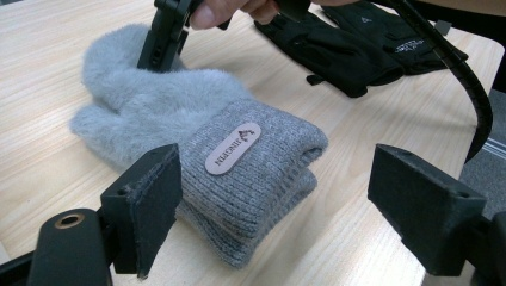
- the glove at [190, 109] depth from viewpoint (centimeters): 17.5
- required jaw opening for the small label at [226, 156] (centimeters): 1.2
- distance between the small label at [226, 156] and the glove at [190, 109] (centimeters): 5.4
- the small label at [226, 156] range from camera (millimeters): 140
